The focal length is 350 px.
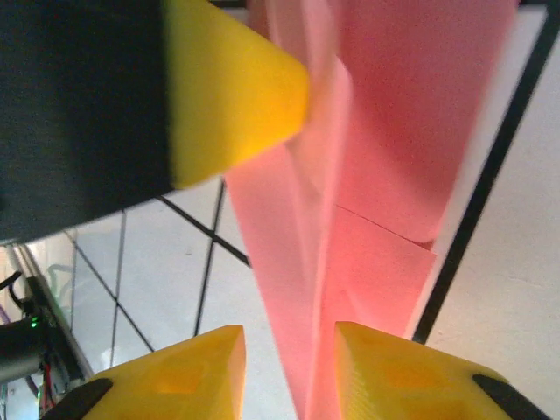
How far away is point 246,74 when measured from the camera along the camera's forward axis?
0.220 feet

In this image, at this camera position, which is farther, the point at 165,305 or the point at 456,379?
the point at 165,305

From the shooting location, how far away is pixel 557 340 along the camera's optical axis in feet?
0.25

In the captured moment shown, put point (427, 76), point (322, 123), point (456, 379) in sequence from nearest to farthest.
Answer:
point (456, 379)
point (427, 76)
point (322, 123)

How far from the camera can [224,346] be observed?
0.249ft

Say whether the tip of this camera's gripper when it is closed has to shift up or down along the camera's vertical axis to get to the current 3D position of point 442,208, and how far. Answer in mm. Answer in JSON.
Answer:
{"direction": "up", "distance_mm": 36}

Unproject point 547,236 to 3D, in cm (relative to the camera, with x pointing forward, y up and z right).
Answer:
(7.6, -0.5, 6.0)

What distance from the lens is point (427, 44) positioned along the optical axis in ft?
0.30

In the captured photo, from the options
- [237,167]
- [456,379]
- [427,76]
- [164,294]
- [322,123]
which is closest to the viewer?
[456,379]

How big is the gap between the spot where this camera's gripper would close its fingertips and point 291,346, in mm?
44

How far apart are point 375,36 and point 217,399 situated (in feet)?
0.33

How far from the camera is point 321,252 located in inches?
4.68

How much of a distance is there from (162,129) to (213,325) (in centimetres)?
13.1

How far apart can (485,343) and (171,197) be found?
158 mm

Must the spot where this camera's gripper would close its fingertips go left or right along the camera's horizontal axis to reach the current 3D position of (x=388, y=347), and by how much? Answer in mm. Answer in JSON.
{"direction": "right", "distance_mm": 21}

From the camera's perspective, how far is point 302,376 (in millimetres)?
131

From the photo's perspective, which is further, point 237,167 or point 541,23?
point 237,167

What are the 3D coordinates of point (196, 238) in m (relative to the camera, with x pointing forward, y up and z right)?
(0.175, -0.013, -0.042)

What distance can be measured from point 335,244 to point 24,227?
8.4cm

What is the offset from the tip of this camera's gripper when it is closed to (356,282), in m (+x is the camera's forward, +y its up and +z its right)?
(0.018, 0.012, 0.023)

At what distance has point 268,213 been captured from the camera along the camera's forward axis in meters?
0.14

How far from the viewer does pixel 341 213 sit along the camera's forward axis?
0.369 feet

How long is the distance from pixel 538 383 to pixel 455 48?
0.08 meters

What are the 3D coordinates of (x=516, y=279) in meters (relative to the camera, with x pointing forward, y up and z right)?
(0.081, -0.016, 0.056)

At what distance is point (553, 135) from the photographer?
0.07 meters

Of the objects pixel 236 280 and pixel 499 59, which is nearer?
pixel 499 59

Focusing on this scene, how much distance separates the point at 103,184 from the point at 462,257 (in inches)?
3.33
